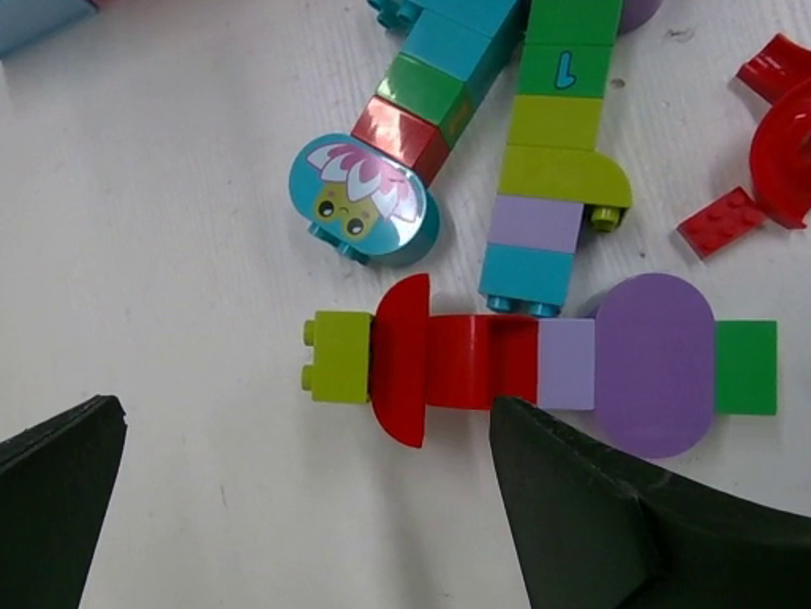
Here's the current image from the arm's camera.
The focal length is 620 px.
<question>Seen in the photo, is the red plastic brick located at x=729, y=215 positioned left or right of the yellow-green brick located at x=547, y=121?</question>
<answer>right</answer>
<question>Ignoring left and right, is the red plastic brick located at x=729, y=215 up or down from the yellow-green brick located at x=547, y=121 in the picture?</question>
<answer>down</answer>
